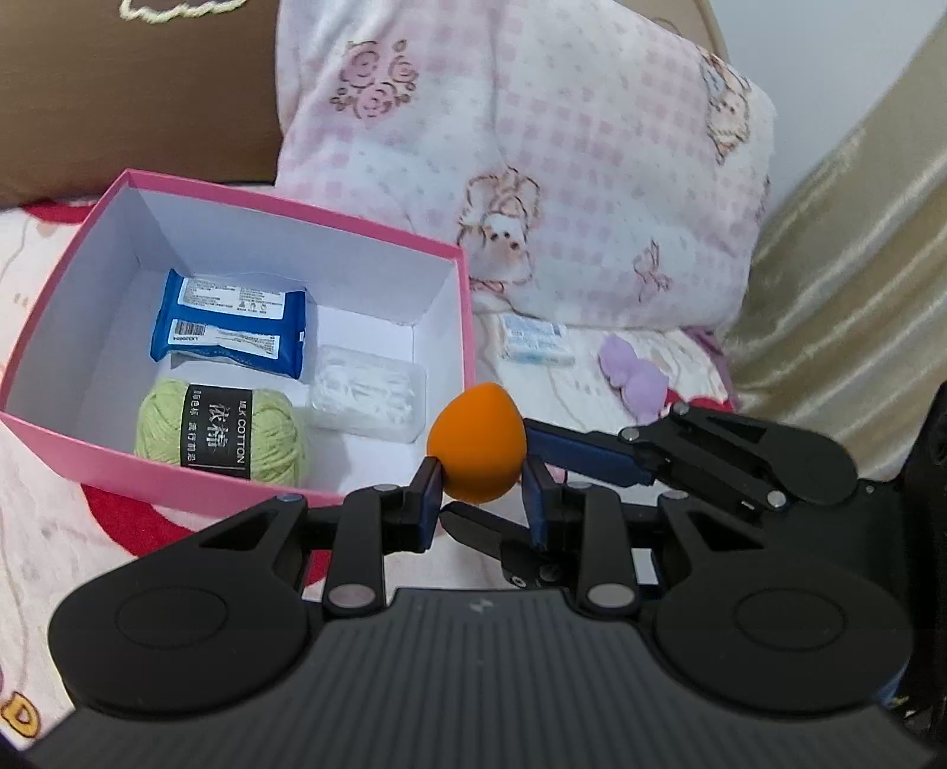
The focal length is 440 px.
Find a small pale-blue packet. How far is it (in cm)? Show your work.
Location: (537, 341)
Edge pixels: (534, 364), (537, 320)
Apparent size = sqrt((537 - 534)**2 + (364 - 320)**2) = 44 px
Real size ~ 4.7 cm
Distance = focal length * real size / apparent size = 440 * 4.7 / 44 = 47.0 cm
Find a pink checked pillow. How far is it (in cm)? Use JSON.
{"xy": [533, 148], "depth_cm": 38.6}
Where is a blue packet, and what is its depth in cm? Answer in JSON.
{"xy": [231, 323], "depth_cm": 30.4}
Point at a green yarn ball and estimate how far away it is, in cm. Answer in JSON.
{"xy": [216, 438], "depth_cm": 21.2}
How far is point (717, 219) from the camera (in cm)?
48.8
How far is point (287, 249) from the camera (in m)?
0.318
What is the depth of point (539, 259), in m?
0.436
